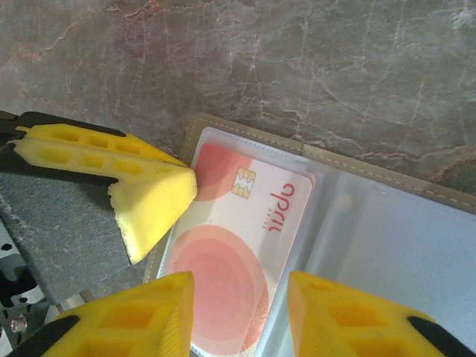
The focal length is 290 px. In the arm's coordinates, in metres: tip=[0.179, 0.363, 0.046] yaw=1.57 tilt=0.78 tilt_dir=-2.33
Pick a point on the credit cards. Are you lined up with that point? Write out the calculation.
Credit cards: at (245, 223)
Going straight down, the gripper lands at: (274, 271)
Gap right in the image ≈ -0.013 m
Gap up in the image ≈ 0.017 m
Image right, in the arm's axes = (cos(yaw), sin(yaw)) = (cos(1.57), sin(1.57)) = (0.001, 1.000)
Image up, in the arm's axes = (-sin(yaw), cos(yaw)) = (-1.000, 0.001)
Move = gap right × image right + gap up × image up = -0.013 × (0.001, 1.000) + 0.017 × (-1.000, 0.001) = (-0.017, -0.013) m
New position = tip + move = (0.179, 0.363) + (-0.017, -0.013) = (0.162, 0.350) m
Distance to move = √((-0.017)² + (-0.013)²) = 0.021 m
Lined up (within 0.02 m)? 0.021 ≥ 0.02, so no
